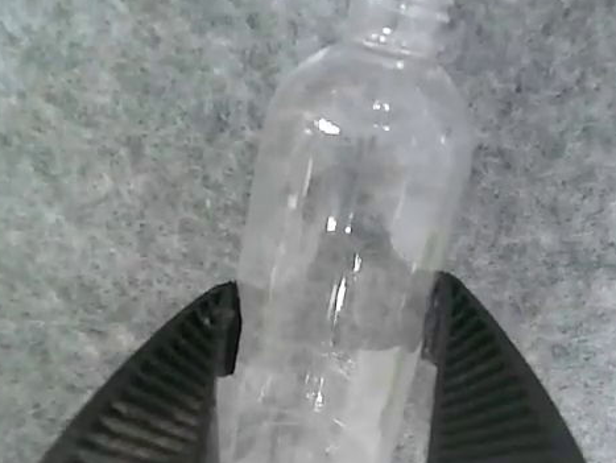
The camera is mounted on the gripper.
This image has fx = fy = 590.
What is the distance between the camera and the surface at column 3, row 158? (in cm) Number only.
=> 14
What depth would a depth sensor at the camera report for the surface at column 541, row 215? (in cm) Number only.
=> 14
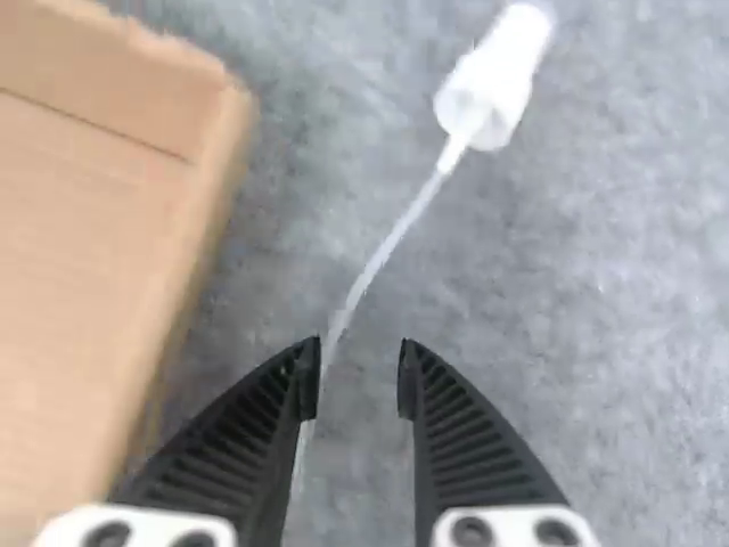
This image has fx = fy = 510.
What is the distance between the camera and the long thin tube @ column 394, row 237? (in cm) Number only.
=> 15
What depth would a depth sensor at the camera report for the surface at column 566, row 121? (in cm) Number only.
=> 17
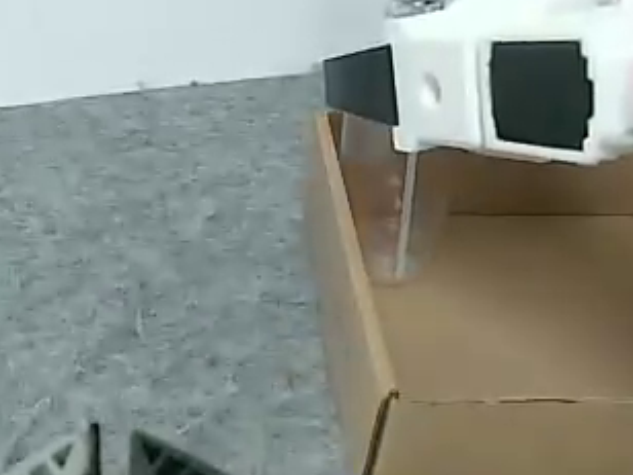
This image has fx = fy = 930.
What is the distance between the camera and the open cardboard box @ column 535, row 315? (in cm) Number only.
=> 43
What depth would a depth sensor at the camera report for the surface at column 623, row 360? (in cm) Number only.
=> 41
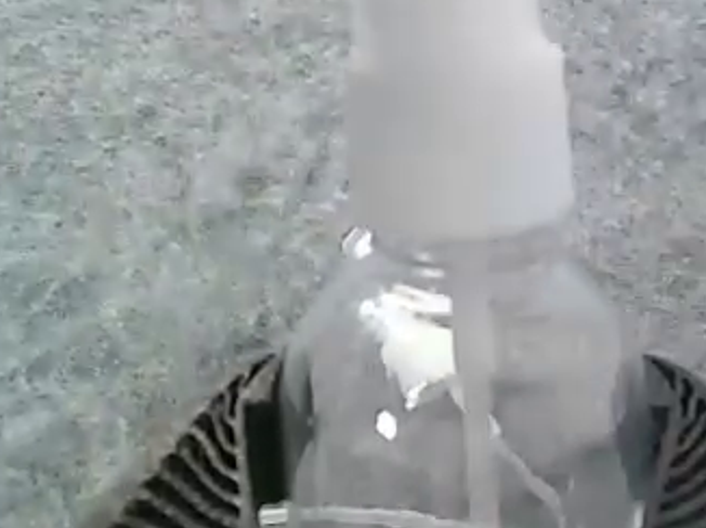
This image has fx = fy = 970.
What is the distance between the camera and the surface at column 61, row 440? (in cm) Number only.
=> 23
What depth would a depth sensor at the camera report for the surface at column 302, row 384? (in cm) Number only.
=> 12
